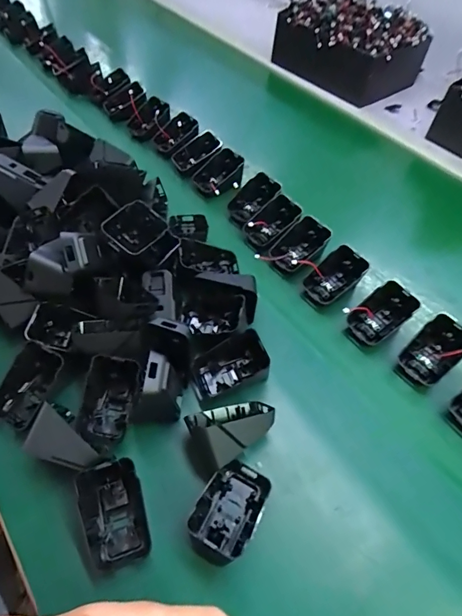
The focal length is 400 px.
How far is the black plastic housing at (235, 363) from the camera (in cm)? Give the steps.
Opposite edges: (192, 386), (267, 351)
Actual size ≈ 7.5 cm
Size in pixels = √((267 − 192)² + (386 − 351)²) = 83 px
Depth = focal length × actual size ÷ size in pixels = 400 × 7.5 ÷ 83 = 36.1 cm
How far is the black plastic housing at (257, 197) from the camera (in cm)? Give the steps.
Opposite edges: (229, 220), (271, 178)
Actual size ≈ 7.6 cm
Size in pixels = √((271 − 229)² + (220 − 178)²) = 59 px
Depth = focal length × actual size ÷ size in pixels = 400 × 7.6 ÷ 59 = 51.5 cm
